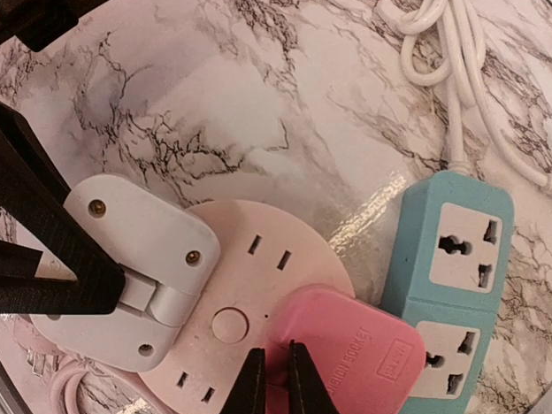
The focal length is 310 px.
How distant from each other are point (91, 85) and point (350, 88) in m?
0.164

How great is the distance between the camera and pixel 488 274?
108 millimetres

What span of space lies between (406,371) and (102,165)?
18.0cm

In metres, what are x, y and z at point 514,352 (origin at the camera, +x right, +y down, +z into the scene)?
(0.142, 0.086, 0.128)

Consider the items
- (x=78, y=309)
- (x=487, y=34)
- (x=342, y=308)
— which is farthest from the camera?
(x=487, y=34)

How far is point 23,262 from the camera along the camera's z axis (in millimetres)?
90

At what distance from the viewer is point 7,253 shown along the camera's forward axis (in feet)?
0.288

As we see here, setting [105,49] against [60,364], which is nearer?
[60,364]

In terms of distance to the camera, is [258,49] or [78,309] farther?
[258,49]

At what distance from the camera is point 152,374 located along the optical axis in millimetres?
108

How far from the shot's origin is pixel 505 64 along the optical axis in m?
0.154

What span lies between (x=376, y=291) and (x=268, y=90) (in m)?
0.118

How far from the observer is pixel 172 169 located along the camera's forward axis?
0.154 meters

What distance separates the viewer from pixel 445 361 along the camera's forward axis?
4.10 inches

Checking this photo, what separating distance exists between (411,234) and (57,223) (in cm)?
12.9

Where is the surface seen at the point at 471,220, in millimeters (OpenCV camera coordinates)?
(84, 6, 112)

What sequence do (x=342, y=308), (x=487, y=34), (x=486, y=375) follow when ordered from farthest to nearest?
(x=487, y=34) > (x=486, y=375) > (x=342, y=308)

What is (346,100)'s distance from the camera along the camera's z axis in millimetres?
154

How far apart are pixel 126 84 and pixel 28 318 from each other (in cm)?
14.8

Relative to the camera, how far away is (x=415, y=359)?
3.55 inches

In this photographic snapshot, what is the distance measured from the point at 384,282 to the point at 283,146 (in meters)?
0.084

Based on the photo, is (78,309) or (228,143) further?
(228,143)

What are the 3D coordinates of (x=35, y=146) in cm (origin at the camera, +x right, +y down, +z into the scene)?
(-9.0, -2.3, 8.8)
